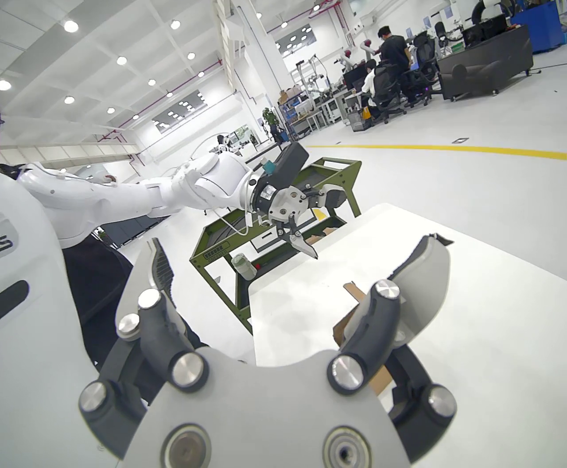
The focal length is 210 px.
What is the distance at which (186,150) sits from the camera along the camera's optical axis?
245.17 inches

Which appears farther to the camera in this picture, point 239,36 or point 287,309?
point 239,36

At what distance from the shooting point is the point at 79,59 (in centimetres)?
376.6

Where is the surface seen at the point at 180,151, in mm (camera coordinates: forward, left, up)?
(6176, 2797, 2152)

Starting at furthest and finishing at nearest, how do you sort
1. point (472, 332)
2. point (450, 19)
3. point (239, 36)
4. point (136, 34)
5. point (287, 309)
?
point (239, 36)
point (136, 34)
point (450, 19)
point (287, 309)
point (472, 332)

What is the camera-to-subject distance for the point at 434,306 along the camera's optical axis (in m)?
0.076

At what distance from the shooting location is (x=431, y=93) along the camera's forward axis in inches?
146.84

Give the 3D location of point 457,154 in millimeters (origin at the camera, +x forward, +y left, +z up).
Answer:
(1908, -1744, 673)

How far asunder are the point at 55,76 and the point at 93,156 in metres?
1.821

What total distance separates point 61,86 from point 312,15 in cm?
662.5

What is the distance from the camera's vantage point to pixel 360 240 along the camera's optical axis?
0.680 metres

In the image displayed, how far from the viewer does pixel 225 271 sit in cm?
248.2

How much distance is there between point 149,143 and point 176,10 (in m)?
3.326

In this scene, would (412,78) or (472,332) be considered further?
(412,78)

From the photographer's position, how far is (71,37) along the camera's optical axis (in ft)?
10.964

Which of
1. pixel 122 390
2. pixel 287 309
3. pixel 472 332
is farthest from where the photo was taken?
pixel 287 309

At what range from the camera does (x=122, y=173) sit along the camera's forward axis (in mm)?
5660

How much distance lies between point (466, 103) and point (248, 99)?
5540mm

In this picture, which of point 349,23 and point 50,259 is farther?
point 349,23

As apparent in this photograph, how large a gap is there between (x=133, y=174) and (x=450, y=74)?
23.911 ft

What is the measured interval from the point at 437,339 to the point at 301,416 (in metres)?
0.440

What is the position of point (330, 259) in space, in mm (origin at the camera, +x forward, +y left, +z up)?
(691, -178, -111)

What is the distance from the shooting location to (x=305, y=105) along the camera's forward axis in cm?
602.6
